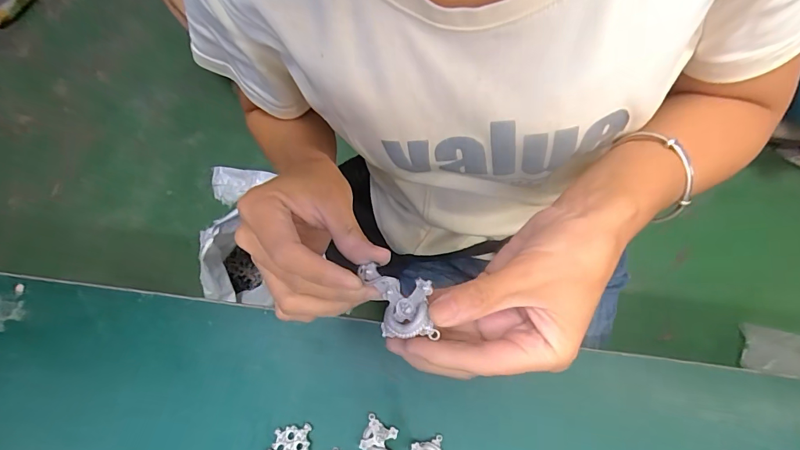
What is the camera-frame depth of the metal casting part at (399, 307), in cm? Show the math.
Edges: (358, 268), (438, 338)
Actual size parallel to the image plane ~ 5.4 cm
Apparent size = sqrt((438 - 358)**2 + (338 - 268)**2) = 106 px
Focal length ~ 400 px
Distance from the camera = focal length * actual size / apparent size = 400 * 5.4 / 106 = 20.4 cm
